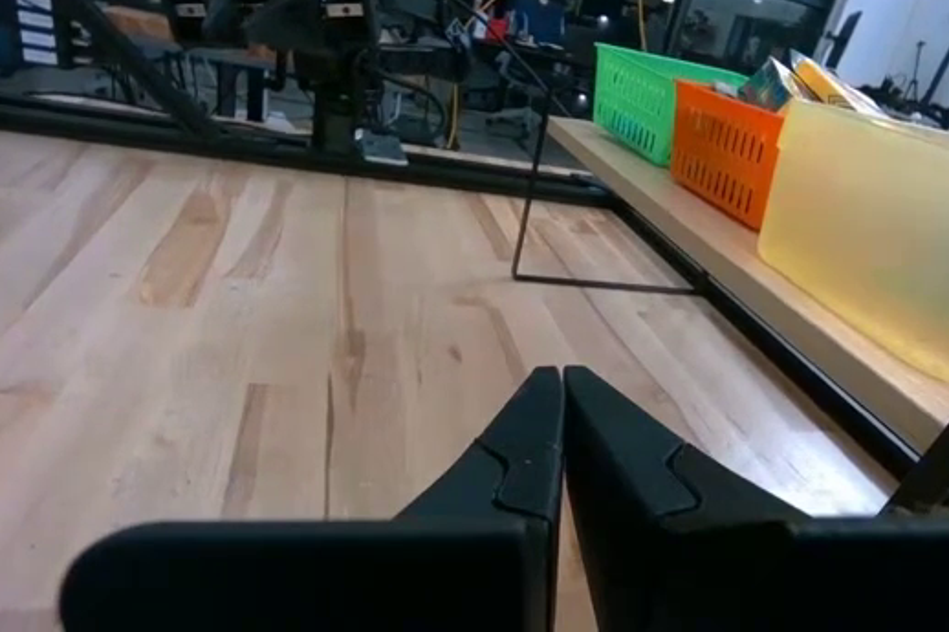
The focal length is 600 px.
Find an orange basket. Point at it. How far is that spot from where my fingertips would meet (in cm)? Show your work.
Where the fingertips would meet: at (575, 404), depth: about 10.9 cm
Orange basket: at (726, 130), depth: about 31.5 cm
Forward = object depth - fingertip depth = 31.5 - 10.9 = 20.6 cm
Right of the fingertips: about 10.0 cm
Down from the fingertips: about -11.0 cm
Distance = sqrt(forward^2 + right^2 + down^2) = sqrt(20.6^2 + 10.0^2 + (-11.0)^2) = 25.4 cm
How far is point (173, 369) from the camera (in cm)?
33.7
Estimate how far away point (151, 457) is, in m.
0.279
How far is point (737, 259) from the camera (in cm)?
26.1
